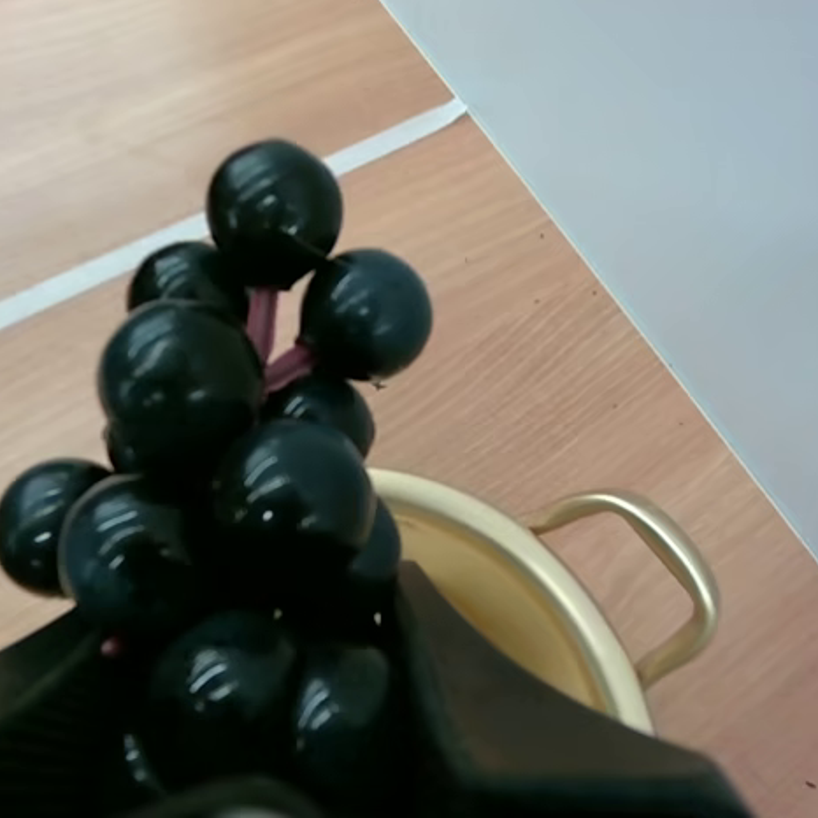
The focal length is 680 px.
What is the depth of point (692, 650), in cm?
17.6
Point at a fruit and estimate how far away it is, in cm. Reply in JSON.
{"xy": [34, 506], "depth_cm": 9.6}
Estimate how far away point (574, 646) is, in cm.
18.1
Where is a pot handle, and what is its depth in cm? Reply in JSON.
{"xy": [655, 527], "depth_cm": 17.8}
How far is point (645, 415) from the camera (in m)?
0.29
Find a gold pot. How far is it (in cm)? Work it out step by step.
Position in the image: (502, 580)
Endpoints: (415, 476), (695, 653)
Size in the image = √((695 - 415)² + (653 - 476)²) = 331 px
Physical size ≈ 8.7 cm
Distance = focal length · physical size / size in the image = 680 · 8.7 / 331 = 17.9 cm
